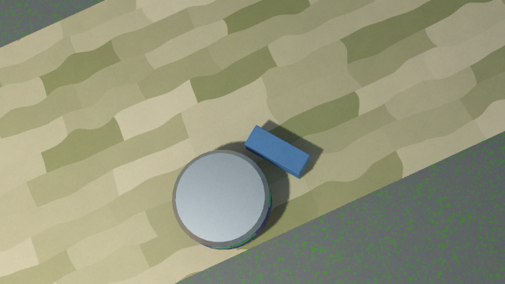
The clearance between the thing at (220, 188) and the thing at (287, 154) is 1.0 centimeters.
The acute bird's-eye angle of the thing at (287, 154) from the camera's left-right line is 31°.
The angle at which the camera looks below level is 75°.
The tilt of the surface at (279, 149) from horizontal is 0°.
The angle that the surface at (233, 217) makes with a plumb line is 90°.
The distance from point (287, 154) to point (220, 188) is 6.7 centimeters.
